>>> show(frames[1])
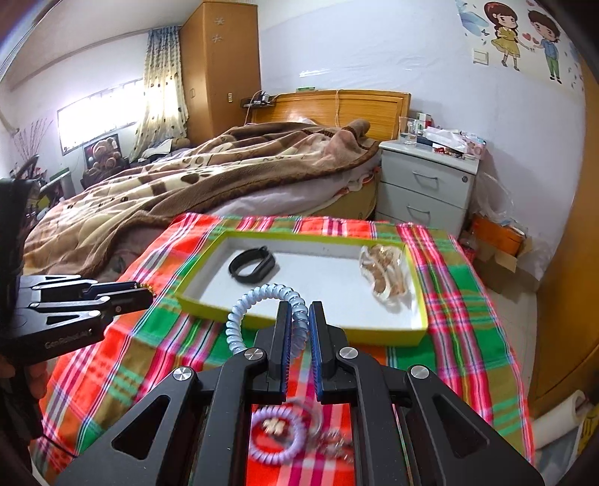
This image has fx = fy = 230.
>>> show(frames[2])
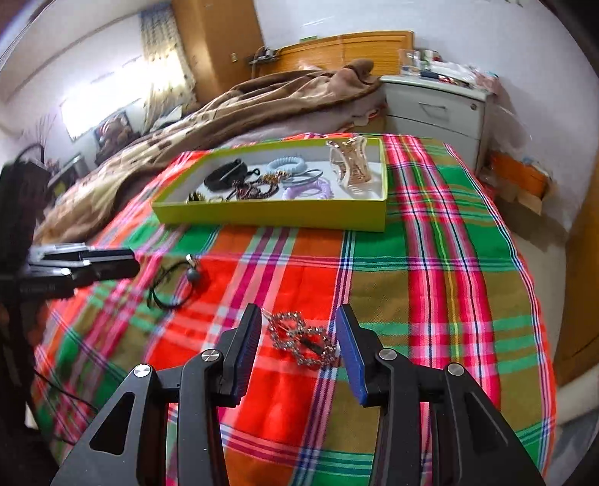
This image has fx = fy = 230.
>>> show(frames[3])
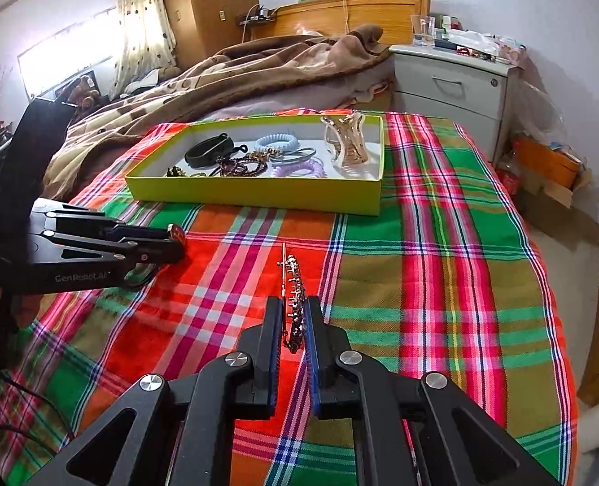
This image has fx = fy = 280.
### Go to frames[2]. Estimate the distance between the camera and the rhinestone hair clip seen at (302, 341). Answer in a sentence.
The rhinestone hair clip seen at (302, 341) appears at a camera distance of 0.136 m.

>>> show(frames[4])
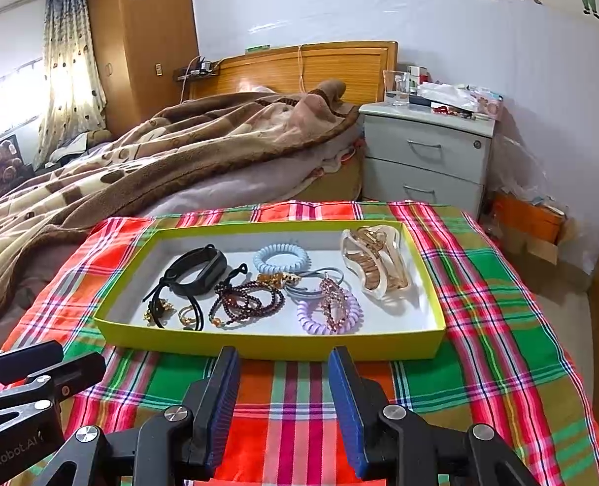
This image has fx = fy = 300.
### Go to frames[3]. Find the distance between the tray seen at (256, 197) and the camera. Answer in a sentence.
Looking through the camera, the tray seen at (256, 197) is about 0.236 m away.

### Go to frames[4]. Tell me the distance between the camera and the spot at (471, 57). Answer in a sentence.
In camera coordinates, the spot at (471, 57) has a depth of 0.917 m.

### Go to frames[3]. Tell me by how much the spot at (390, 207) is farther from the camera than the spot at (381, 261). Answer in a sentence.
The distance from the camera to the spot at (390, 207) exceeds that to the spot at (381, 261) by 0.039 m.

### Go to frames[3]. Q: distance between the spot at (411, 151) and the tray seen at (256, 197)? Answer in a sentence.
Taking depth into account, the spot at (411, 151) and the tray seen at (256, 197) are 0.187 m apart.

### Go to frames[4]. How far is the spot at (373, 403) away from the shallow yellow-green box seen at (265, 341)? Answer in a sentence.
The shallow yellow-green box seen at (265, 341) lies at a distance from the spot at (373, 403) of about 0.124 m.

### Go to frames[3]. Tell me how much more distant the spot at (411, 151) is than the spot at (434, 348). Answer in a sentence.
The camera's distance to the spot at (411, 151) is greater than its distance to the spot at (434, 348) by 0.152 m.

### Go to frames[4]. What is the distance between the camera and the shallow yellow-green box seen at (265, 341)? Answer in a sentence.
In camera coordinates, the shallow yellow-green box seen at (265, 341) has a depth of 0.194 m.

